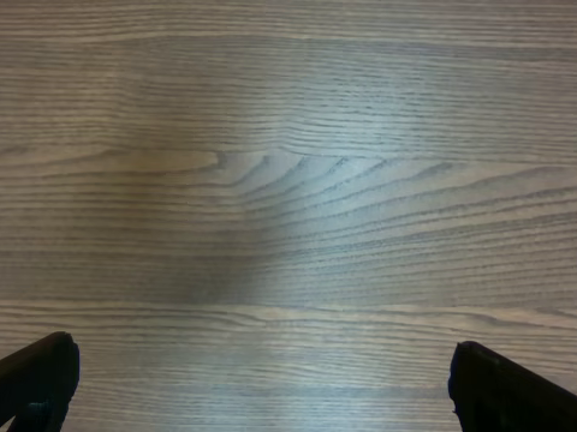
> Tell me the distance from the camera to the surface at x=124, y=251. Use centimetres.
30.6 cm
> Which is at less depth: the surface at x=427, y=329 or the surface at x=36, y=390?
the surface at x=36, y=390
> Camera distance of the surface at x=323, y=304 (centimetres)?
32.4 cm
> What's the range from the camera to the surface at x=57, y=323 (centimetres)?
30.7 cm
